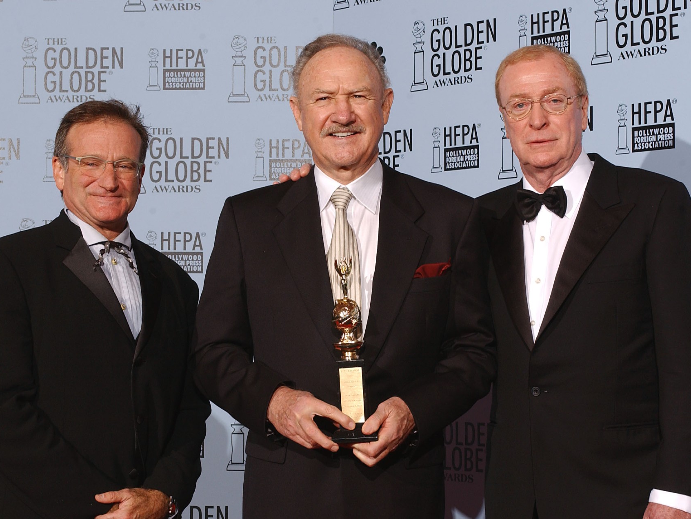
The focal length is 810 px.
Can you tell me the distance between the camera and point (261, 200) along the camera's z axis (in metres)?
2.62

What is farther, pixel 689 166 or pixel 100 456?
pixel 689 166

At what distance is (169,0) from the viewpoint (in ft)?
15.7

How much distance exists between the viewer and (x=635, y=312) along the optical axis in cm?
255

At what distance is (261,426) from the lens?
228 centimetres

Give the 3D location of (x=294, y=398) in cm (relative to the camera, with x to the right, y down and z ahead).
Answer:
(-14, 38, 223)

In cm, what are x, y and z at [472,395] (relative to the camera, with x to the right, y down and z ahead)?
(38, 40, 240)

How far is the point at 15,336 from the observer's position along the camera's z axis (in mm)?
2459

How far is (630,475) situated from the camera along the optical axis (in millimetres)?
2498

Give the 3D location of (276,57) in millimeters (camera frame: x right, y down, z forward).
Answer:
(-404, -1192, 4763)

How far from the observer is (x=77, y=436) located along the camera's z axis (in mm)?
2512

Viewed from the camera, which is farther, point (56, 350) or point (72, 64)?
point (72, 64)

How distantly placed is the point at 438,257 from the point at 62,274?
121cm

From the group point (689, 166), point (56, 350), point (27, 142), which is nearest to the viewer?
point (56, 350)

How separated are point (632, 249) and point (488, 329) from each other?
52 cm

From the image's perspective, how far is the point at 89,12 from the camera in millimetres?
4748

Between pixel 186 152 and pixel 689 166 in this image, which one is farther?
pixel 186 152

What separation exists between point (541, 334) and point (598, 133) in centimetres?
181

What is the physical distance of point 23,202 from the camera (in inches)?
183

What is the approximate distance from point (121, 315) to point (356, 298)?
2.60ft

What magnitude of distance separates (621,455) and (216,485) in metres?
2.68

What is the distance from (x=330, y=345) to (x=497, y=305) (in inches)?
26.1

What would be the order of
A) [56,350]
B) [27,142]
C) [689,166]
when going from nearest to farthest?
[56,350] < [689,166] < [27,142]
